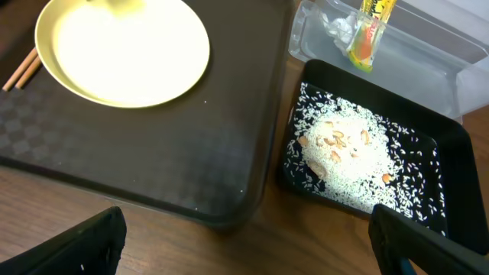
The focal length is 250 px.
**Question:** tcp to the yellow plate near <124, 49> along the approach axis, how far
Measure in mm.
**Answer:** 253

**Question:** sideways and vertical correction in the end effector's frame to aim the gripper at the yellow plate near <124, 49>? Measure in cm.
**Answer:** 14.9 to the left and 4.2 up

